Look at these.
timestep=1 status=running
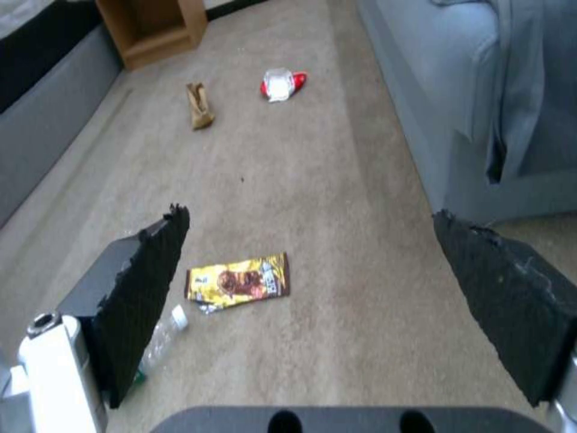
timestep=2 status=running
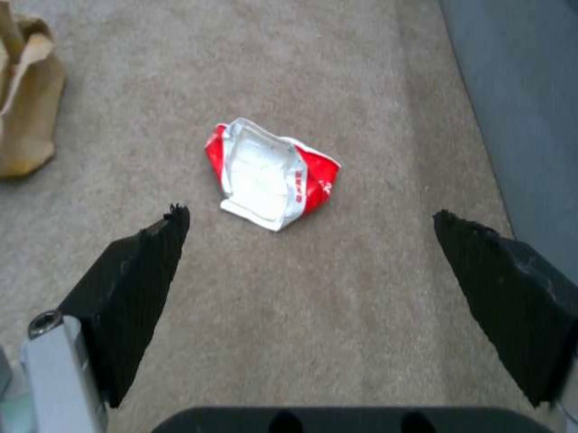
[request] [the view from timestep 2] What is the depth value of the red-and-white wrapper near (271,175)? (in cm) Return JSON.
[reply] {"result_cm": 31.9}
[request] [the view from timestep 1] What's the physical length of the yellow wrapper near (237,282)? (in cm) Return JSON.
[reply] {"result_cm": 21.0}
